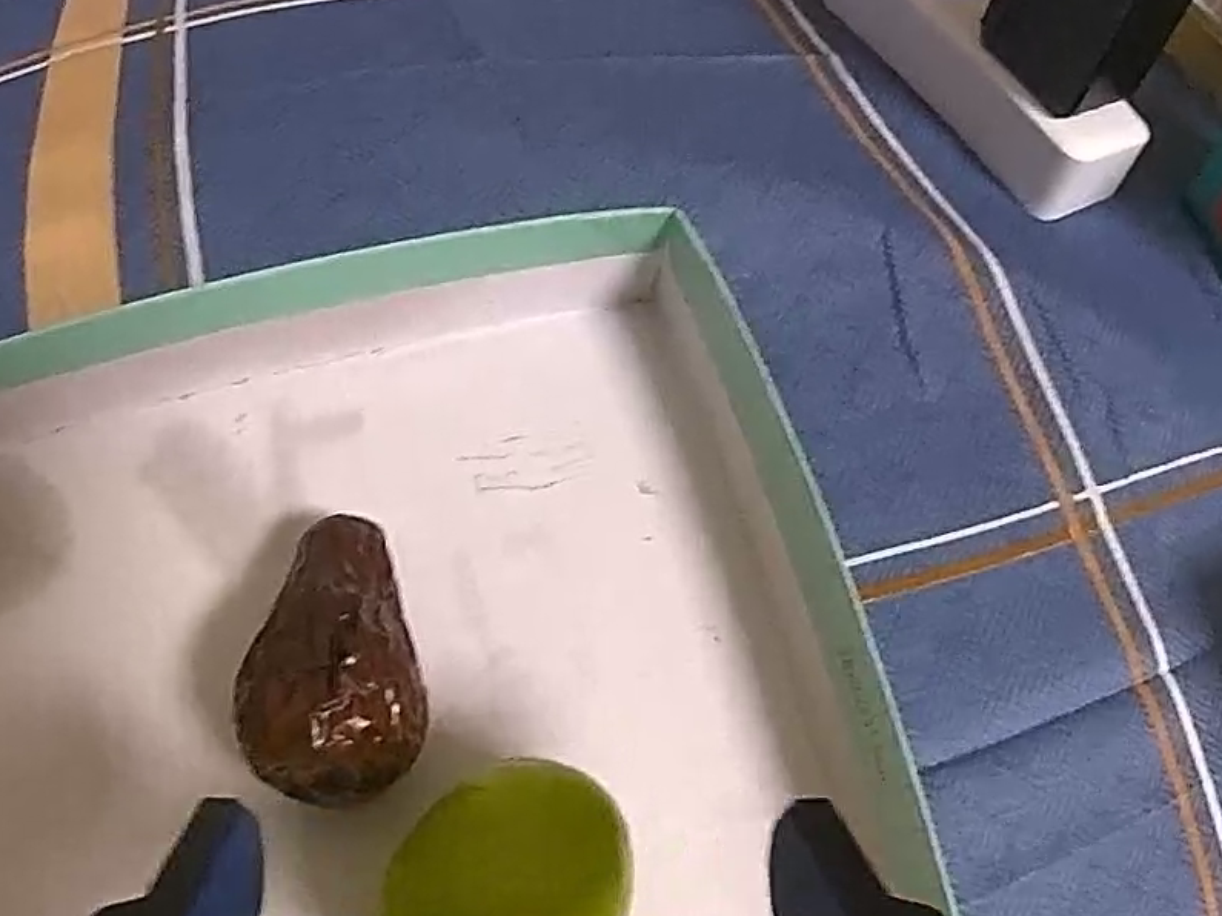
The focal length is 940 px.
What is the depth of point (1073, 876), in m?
0.169
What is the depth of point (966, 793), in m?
0.176
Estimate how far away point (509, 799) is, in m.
0.145
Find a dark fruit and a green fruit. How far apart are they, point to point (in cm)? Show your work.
Dark fruit: at (329, 698), depth ≈ 15.0 cm
Green fruit: at (509, 886), depth ≈ 13.5 cm
Offset in the image plane ≈ 3.9 cm
Depth offset = 15.0 - 13.5 = 1.5 cm
Straight-line distance = √(offset in the image plane² + depth offset²) = √(3.9² + 1.5²) = 4.2 cm
